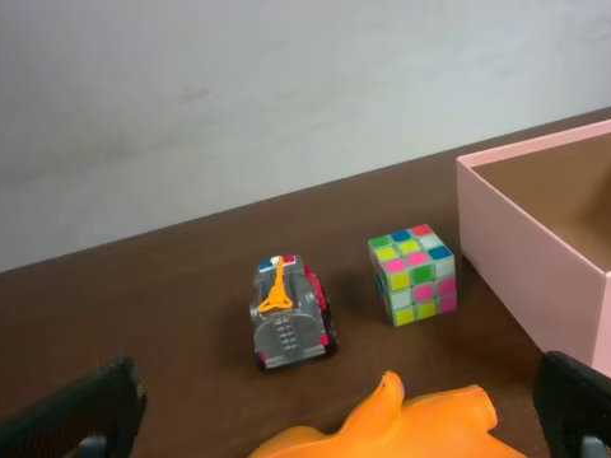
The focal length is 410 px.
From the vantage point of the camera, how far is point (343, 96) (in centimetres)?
58.7

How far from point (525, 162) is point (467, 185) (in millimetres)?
67

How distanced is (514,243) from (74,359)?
0.410 meters

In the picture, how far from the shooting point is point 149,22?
0.519 meters

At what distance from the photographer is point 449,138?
637mm

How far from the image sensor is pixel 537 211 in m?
0.390

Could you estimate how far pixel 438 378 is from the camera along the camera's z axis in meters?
0.287

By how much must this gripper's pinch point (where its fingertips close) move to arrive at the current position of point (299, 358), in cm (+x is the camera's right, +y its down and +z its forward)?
(-1.1, 6.3, 21.8)

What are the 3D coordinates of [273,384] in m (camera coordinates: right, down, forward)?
(-0.025, 0.121, 0.323)

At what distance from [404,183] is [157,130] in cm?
34.4

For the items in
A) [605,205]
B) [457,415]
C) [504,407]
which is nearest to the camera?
[457,415]

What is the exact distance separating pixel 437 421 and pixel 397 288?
0.128 metres

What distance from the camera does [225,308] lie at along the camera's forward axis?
1.389ft

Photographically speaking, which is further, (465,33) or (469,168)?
(465,33)

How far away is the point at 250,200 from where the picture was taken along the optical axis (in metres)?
0.640

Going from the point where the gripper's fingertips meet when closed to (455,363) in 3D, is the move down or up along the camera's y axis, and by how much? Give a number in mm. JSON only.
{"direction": "down", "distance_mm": 65}

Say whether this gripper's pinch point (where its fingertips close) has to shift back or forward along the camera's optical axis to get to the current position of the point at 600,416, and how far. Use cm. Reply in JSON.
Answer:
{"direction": "back", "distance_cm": 2.7}

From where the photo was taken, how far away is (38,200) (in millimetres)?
600

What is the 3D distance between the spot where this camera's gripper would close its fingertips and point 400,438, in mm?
135

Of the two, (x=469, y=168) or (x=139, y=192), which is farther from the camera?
(x=139, y=192)

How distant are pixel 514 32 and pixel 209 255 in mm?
533

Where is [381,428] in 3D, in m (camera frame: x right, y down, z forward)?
(0.038, 0.099, 0.202)

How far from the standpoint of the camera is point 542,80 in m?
0.613

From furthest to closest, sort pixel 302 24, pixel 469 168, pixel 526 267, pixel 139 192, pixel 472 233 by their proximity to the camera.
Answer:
pixel 139 192
pixel 302 24
pixel 472 233
pixel 469 168
pixel 526 267

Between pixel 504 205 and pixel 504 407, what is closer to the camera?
pixel 504 407

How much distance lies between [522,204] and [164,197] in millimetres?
478

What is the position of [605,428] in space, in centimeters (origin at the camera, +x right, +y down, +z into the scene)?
(5.2, 3.5, 6.7)
